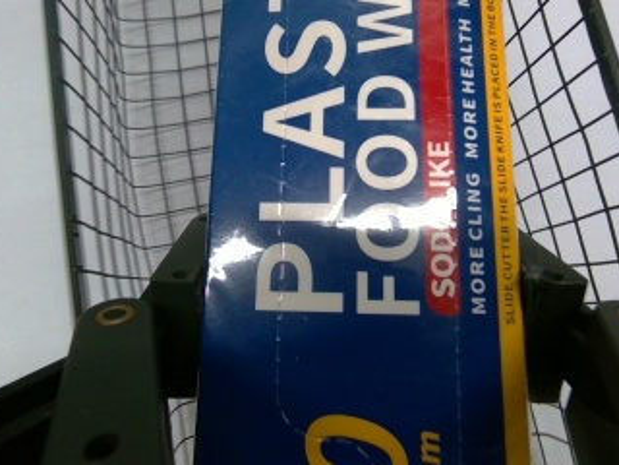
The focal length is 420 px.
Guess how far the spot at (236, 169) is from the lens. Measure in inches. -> Its depth is about 3.1 in.
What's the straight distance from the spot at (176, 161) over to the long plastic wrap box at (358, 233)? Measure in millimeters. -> Roughly 145 mm.
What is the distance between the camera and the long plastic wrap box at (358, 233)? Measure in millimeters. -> Approximately 75 mm.
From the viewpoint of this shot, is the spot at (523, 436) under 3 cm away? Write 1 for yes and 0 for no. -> 0
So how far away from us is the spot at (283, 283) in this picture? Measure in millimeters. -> Roughly 74 mm from the viewpoint.
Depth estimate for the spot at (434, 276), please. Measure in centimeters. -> Somewhere near 7.3 cm.
